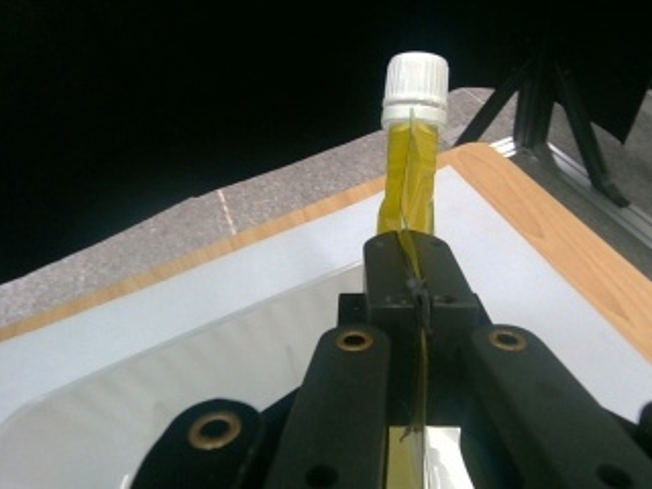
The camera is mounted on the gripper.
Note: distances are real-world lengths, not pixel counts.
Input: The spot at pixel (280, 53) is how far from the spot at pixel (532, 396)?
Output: About 44.7 in.
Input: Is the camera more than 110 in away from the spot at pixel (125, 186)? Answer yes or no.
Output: No.
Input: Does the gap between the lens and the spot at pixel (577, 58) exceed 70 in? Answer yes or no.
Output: No.
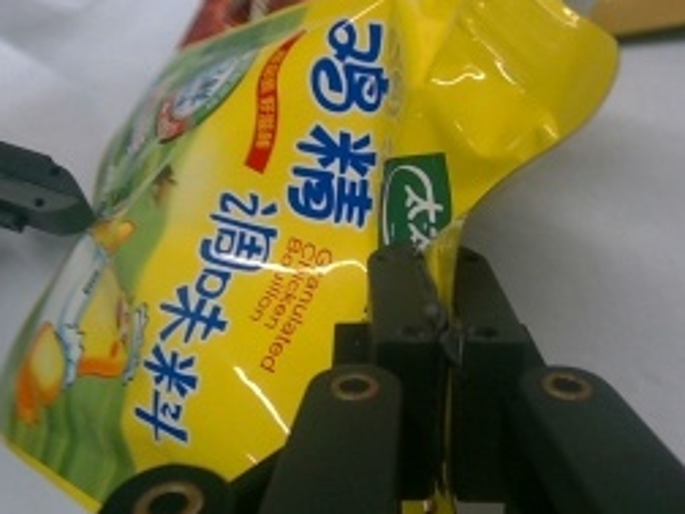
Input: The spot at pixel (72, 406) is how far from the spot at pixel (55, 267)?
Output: About 3.3 in.
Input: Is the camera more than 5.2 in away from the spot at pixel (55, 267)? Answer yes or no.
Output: Yes.
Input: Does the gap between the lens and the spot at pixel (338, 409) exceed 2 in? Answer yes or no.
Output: Yes.
